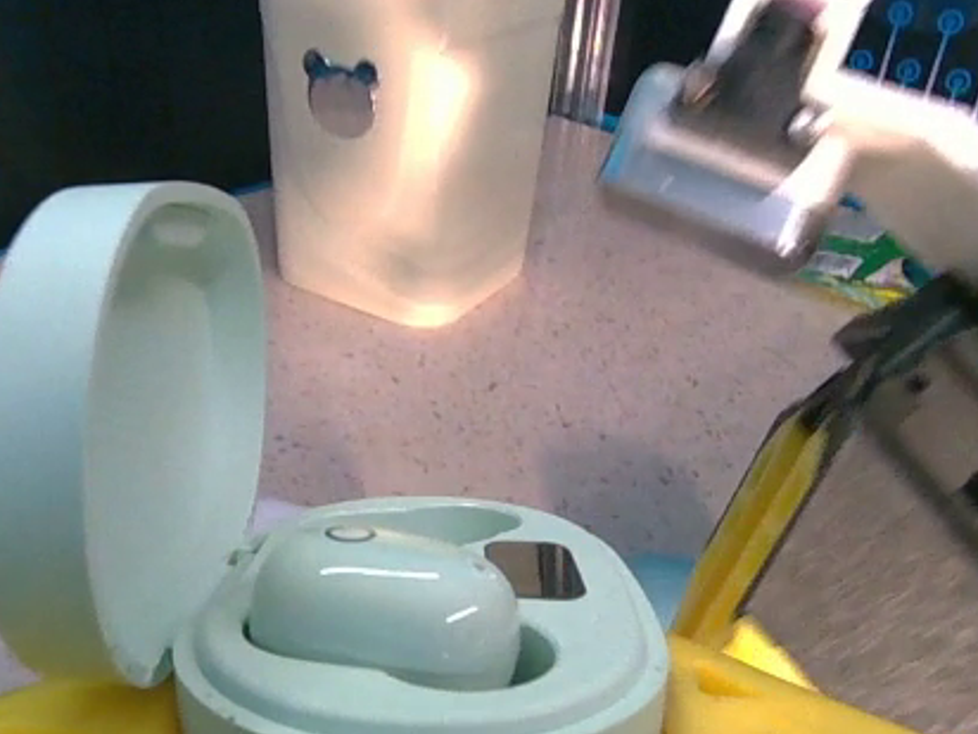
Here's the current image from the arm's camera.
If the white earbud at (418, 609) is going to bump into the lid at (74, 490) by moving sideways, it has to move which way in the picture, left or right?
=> Left
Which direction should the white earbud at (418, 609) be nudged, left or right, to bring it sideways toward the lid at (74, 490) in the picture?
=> Left
